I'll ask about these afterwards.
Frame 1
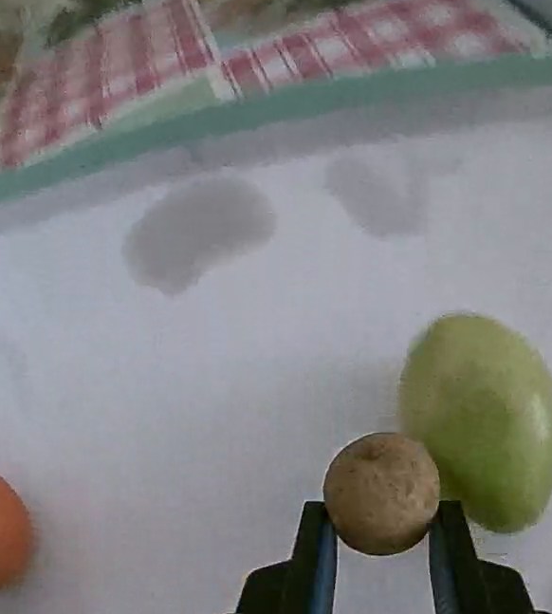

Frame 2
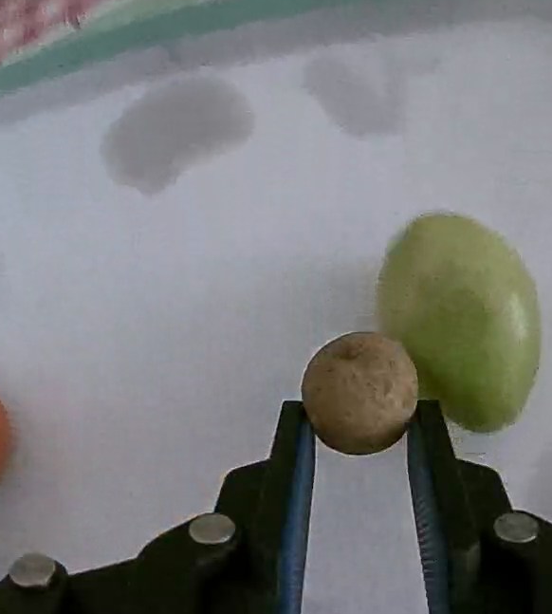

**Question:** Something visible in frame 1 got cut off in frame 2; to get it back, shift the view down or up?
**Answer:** Up

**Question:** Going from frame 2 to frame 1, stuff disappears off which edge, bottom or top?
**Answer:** Bottom

